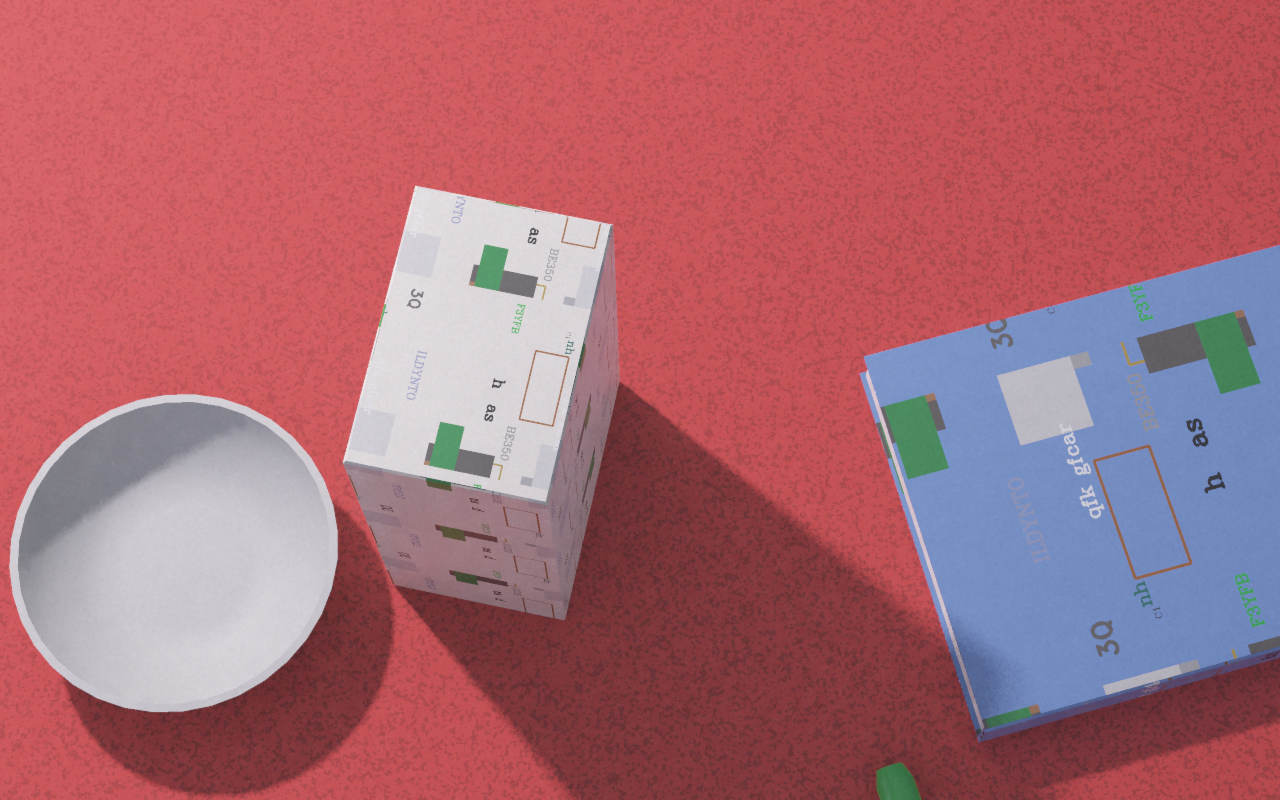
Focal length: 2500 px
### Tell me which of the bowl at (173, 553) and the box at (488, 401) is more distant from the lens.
The bowl sits farther back.

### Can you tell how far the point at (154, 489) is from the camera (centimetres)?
Roughly 95.0 cm.

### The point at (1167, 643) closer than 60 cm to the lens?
no

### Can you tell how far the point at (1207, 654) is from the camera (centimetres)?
It's roughly 91.1 cm from the lens.

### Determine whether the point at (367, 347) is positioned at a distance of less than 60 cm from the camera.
no

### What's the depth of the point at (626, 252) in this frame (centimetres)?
Somewhere near 98.4 cm.

